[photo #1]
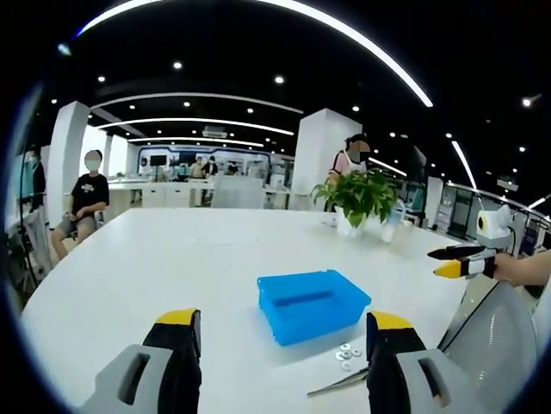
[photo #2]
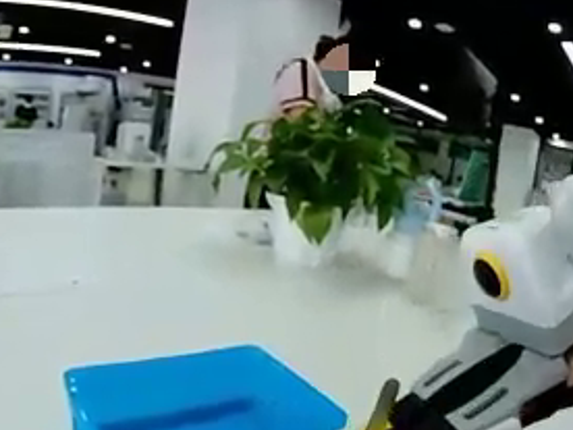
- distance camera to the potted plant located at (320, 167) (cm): 73.2
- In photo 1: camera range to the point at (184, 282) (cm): 32.9
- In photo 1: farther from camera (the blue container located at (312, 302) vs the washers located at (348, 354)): blue container
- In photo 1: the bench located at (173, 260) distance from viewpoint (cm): 40.5
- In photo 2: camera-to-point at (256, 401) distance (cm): 35.3
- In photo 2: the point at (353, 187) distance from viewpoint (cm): 78.2
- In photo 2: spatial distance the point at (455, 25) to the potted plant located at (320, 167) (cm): 365.2
